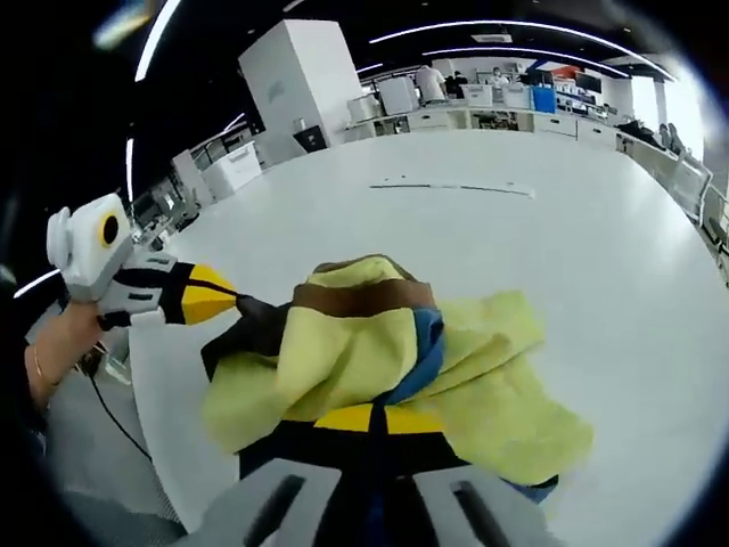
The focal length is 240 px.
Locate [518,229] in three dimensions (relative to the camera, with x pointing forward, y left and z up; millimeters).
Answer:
(237, -169, 74)

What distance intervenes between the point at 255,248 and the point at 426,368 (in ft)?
1.25

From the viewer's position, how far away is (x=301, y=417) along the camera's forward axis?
11.7cm

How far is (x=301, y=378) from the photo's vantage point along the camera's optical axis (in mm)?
120

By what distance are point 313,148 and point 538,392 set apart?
273.7 cm

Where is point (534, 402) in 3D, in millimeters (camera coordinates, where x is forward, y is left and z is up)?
(115, -102, -70)

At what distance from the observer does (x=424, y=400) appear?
141 mm

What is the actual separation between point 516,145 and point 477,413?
675 millimetres

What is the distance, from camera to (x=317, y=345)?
0.434ft

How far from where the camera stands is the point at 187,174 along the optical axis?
148.82 inches

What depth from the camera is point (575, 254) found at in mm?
186

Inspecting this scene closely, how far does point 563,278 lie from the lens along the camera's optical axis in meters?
0.17

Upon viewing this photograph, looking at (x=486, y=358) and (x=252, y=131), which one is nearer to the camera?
(x=486, y=358)

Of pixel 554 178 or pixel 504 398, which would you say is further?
pixel 554 178

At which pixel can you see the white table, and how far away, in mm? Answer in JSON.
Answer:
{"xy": [547, 239], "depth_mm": 213}

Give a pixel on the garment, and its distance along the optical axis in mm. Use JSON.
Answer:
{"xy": [386, 365], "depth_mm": 125}

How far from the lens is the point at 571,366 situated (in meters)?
0.12

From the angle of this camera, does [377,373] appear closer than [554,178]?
Yes

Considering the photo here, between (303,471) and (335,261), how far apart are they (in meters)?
0.25
